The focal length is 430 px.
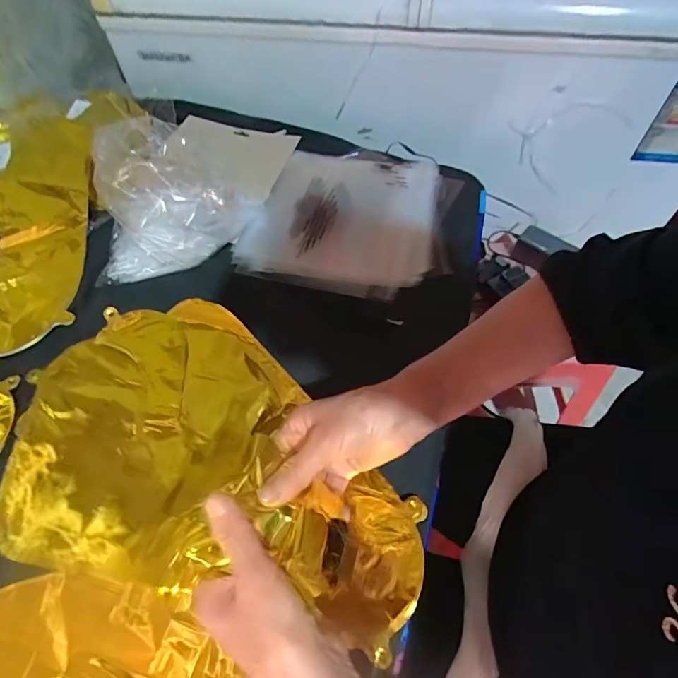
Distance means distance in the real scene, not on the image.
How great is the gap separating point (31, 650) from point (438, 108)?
3.018 ft

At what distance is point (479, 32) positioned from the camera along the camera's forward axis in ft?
1.984

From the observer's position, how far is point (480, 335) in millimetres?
372

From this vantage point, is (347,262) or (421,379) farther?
(347,262)

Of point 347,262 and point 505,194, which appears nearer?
point 347,262

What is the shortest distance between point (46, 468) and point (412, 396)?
35.0 centimetres

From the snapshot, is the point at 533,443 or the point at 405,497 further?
the point at 533,443

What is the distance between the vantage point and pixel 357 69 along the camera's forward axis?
0.711 metres

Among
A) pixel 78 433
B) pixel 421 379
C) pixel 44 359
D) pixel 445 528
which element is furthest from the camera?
pixel 445 528

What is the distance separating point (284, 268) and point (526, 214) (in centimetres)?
58.5

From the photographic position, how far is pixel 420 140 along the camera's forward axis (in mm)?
874

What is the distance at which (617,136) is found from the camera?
0.702 metres

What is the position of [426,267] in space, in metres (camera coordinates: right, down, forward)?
(0.102, -0.083, 0.495)

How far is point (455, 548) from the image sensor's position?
539mm

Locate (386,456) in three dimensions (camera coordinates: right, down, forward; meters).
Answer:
(0.038, 0.093, 0.337)

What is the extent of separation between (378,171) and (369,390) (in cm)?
38.9

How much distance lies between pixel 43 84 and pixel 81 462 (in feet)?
2.328

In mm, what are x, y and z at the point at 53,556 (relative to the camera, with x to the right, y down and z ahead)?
(-245, 186, 367)

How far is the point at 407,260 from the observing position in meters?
0.506

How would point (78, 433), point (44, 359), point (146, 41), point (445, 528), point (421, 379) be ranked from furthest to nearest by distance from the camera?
1. point (146, 41)
2. point (445, 528)
3. point (44, 359)
4. point (78, 433)
5. point (421, 379)

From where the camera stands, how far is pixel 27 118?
0.656 metres

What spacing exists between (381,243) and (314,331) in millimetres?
144

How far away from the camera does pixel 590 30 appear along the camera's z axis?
1.979ft
